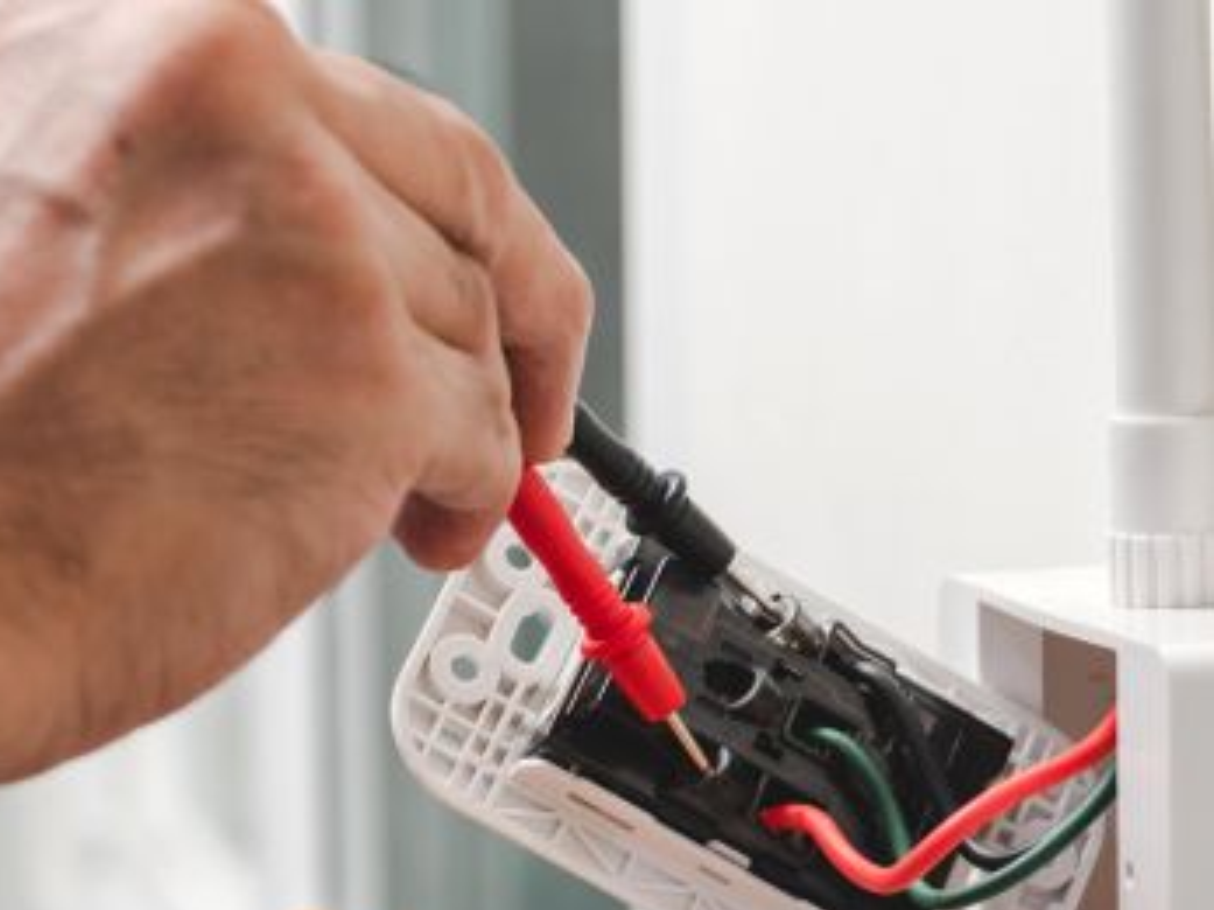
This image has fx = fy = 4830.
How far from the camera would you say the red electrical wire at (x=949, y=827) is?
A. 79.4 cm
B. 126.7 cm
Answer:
A
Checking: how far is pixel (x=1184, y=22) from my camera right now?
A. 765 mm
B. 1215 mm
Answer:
A
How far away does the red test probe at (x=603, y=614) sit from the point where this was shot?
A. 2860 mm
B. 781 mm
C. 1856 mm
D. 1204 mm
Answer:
B
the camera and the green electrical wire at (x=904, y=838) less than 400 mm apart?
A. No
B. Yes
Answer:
A
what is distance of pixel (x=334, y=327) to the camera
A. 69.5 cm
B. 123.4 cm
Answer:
A
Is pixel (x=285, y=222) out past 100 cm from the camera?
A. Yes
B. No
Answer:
B
